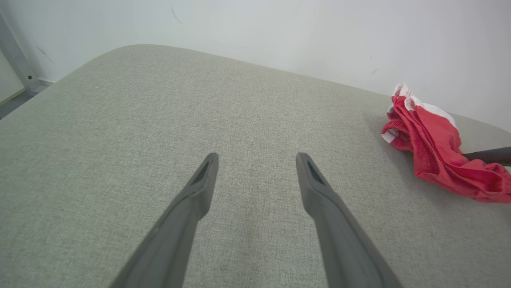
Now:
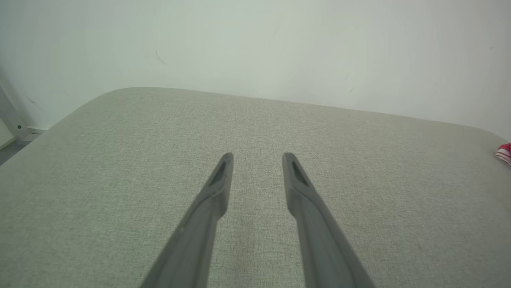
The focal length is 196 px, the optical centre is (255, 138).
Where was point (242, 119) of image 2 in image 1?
[261, 88]
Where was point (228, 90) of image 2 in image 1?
[245, 58]
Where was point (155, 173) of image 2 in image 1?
[170, 132]
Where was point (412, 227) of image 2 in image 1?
[426, 214]
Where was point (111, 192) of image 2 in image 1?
[126, 146]
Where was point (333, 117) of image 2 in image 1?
[355, 96]
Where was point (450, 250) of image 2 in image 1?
[461, 241]
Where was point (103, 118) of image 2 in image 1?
[117, 72]
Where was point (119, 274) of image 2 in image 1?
[133, 226]
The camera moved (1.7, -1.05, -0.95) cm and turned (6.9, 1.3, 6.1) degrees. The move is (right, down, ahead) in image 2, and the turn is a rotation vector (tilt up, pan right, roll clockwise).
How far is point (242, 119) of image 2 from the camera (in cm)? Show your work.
In image 1: (261, 88)
Lens distortion: small
With the camera's turn undone = (261, 88) rotated by (-6.9, -1.3, -6.1) degrees = (252, 112)
Shift in x = 252 - 242 = 10 px
Pixels from centre = 252 - 255 = -3 px
Depth = (focal length * move right - pixels from centre * move ahead) / shift = (196 * 1.7 - (-3) * (-0.95)) / 10 = (333.2 - 2.85) / 10 = 330.35 / 10 = 33.0 cm
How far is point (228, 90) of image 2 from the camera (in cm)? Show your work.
In image 1: (245, 58)
Lens distortion: small
With the camera's turn undone = (245, 58) rotated by (-6.9, -1.3, -6.1) degrees = (234, 86)
Shift in x = 234 - 228 = 6 px, too small to triangulate
Depth by eye ~ 58.2 cm
